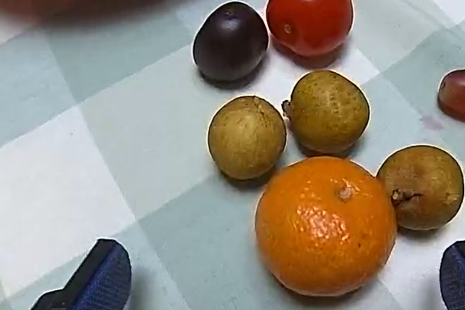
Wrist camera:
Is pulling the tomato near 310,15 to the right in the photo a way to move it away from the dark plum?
yes
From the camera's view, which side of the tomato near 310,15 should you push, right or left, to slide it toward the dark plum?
right
